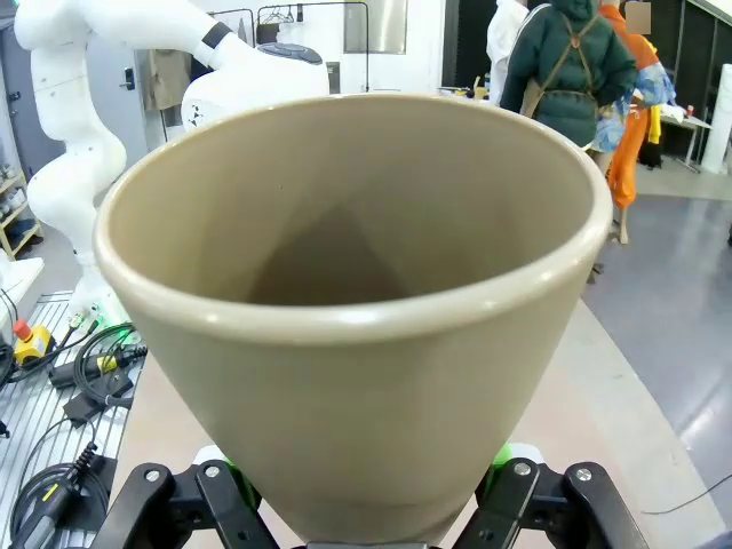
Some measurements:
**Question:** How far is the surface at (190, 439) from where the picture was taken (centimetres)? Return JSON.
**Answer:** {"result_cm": 44.4}

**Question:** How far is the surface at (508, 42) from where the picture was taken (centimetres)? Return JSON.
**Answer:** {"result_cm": 160.1}

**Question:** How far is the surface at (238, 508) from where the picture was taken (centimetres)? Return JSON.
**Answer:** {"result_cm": 8.1}

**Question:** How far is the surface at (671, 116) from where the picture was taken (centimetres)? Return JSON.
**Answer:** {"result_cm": 334.8}

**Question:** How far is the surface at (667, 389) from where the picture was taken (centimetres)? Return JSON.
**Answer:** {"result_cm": 149.7}

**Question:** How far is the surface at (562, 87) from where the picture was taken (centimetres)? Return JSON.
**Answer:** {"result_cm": 144.7}

